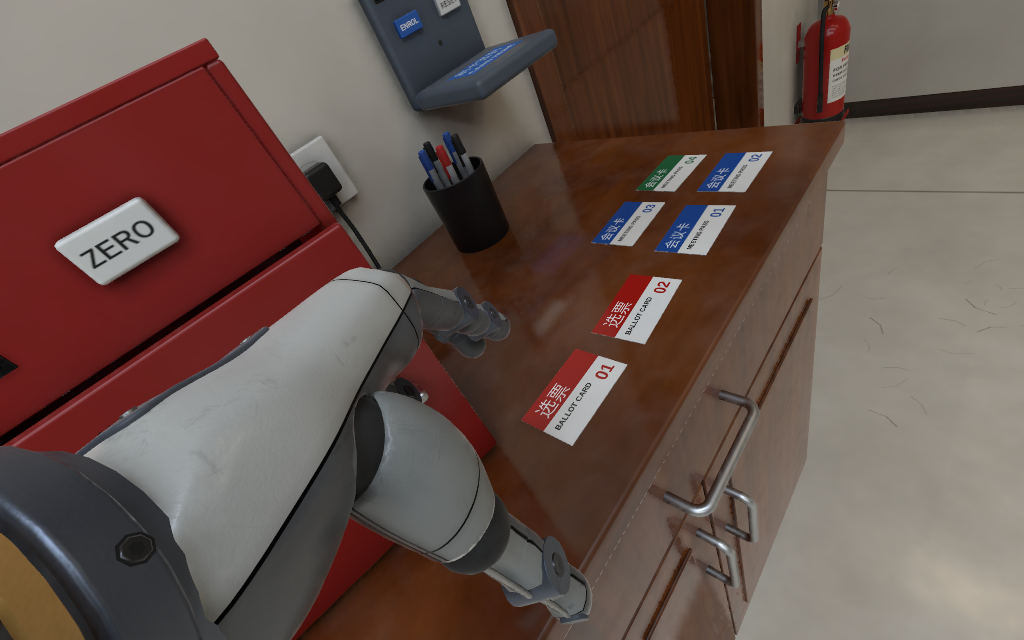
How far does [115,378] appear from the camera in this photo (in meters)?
0.20

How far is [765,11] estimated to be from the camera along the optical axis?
148.0cm

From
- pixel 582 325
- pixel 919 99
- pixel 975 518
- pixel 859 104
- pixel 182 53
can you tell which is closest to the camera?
pixel 182 53

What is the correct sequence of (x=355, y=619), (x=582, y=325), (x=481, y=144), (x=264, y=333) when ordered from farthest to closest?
(x=481, y=144) > (x=582, y=325) > (x=355, y=619) > (x=264, y=333)

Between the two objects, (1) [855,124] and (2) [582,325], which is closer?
(2) [582,325]

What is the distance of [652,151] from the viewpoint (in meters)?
0.64

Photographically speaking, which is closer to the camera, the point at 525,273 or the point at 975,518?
the point at 525,273

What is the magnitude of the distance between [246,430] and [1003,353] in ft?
5.25

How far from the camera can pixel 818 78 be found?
68.15 inches

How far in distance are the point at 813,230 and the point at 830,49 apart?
64.10 inches

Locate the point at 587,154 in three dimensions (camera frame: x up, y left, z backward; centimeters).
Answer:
(26.8, -12.2, -71.6)

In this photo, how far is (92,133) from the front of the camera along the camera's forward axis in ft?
0.57

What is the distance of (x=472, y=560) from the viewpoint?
0.371 ft

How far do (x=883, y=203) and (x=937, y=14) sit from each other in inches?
30.53

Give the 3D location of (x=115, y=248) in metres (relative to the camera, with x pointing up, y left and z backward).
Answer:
(0.030, 0.167, -0.186)

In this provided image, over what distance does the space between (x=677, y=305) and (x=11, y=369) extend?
0.42 meters

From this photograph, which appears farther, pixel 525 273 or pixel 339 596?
pixel 525 273

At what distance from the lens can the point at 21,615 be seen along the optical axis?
0.04 m

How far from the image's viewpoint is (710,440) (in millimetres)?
449

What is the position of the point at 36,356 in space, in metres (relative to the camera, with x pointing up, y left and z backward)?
(-0.015, 0.200, -0.186)

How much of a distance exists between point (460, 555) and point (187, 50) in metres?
0.22

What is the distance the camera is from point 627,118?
127.6cm

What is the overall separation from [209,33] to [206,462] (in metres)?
0.59
